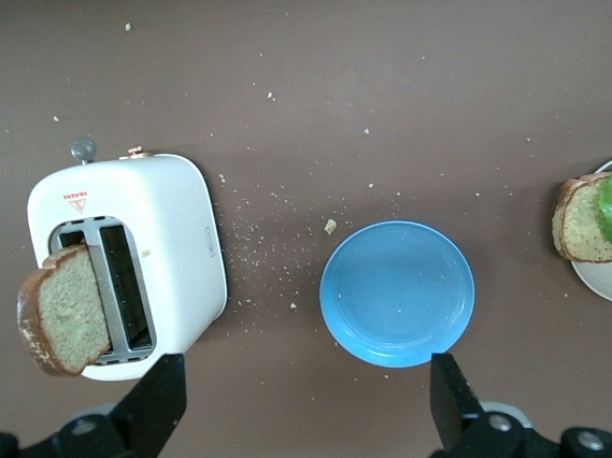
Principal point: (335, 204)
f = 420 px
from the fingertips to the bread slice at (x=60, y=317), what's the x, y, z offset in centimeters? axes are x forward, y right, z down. (19.5, -23.0, 3.6)
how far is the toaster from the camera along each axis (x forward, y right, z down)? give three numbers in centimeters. (39.3, -18.5, 0.3)
